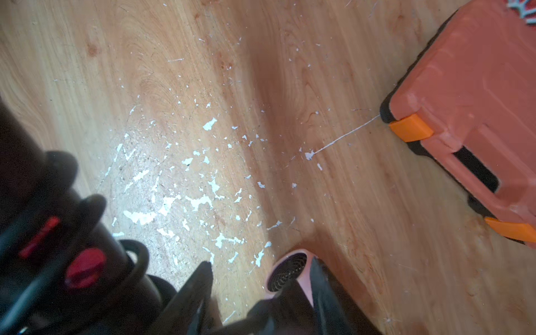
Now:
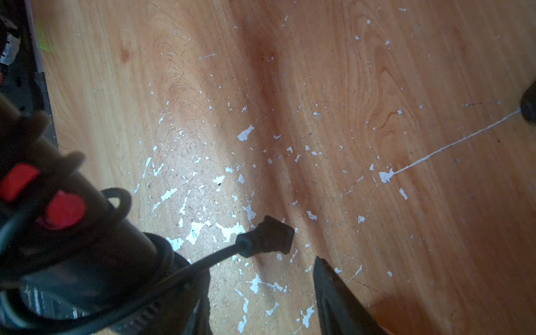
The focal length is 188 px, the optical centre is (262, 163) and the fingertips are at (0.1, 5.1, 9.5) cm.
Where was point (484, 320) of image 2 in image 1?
[364, 242]
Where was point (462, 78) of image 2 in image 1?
[351, 93]
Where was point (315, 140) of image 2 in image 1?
[263, 131]
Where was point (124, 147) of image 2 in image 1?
[93, 134]
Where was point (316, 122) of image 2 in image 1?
[263, 117]
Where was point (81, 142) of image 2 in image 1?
[41, 130]
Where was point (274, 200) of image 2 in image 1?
[233, 175]
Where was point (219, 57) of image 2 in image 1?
[186, 62]
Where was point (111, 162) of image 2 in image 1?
[79, 148]
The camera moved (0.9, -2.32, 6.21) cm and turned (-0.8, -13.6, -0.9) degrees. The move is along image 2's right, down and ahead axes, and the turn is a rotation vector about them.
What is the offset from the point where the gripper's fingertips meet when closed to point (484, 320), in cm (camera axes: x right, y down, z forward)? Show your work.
Same point in image 1: (364, 242)
Lens distortion: small
Corrected for the turn = (364, 242) rotated by (0.8, 13.6, 0.9) degrees = (429, 255)
Shift in y = 255 - 320 = -65 px
Pixels from centre = 255 - 163 = 92 px
Depth = (focal length × move down - pixels from centre × move ahead) / shift = (188 × (-2.32) - 92 × 6.21) / (-65) = (-436.16 - 571.32) / (-65) = -1007.48 / (-65) = 15.5 cm
Right of the camera ≈ 18.4 cm
Down from the camera ≈ 12.1 cm
From the fingertips = (right, down, depth) - fingertips = (18.4, 12.1, 15.5) - (0.1, 5.1, 9.5) = (18.3, 7.0, 6.0) cm
Is that point where the fingertips would close? no
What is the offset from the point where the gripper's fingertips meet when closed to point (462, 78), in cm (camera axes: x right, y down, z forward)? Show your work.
Same point in image 1: (351, 93)
Lens distortion: small
Corrected for the turn = (351, 93) rotated by (0.8, 13.6, 0.9) degrees = (416, 80)
Shift in x = 416 - 462 = -46 px
Pixels from centre = 416 - 262 = 154 px
Depth = (focal length × move right - pixels from centre × move ahead) / shift = (188 × 0.9 - 154 × 6.21) / (-46) = (169.2 - 956.34) / (-46) = -787.14 / (-46) = 17.1 cm
Right of the camera ≈ 18.3 cm
Down from the camera ≈ -7.2 cm
From the fingertips = (right, down, depth) - fingertips = (18.3, -7.2, 17.1) - (0.1, 5.1, 9.5) = (18.2, -12.3, 7.6) cm
Is that point where the fingertips would close? no
